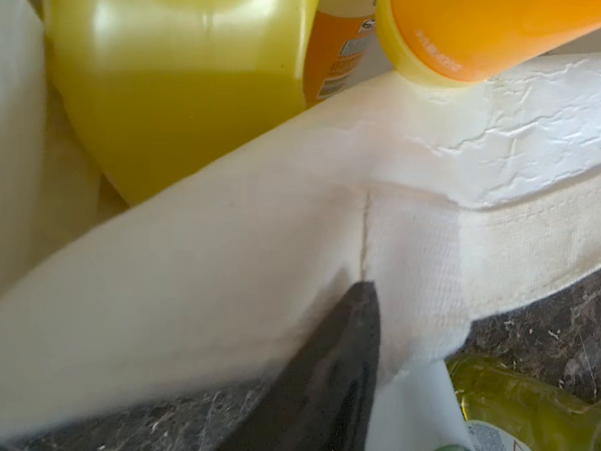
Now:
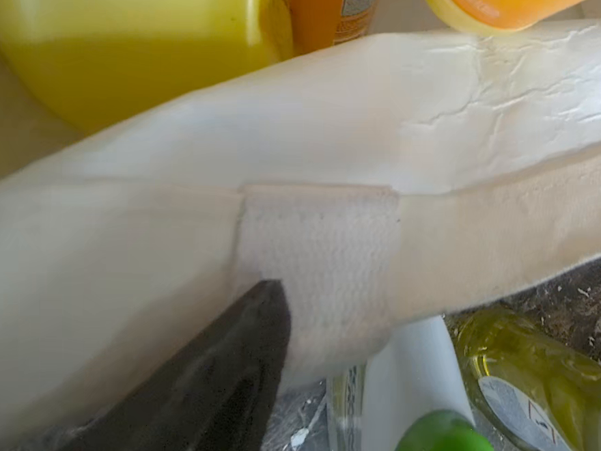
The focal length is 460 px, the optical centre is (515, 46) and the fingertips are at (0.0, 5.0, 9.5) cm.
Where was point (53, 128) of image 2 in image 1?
[74, 157]
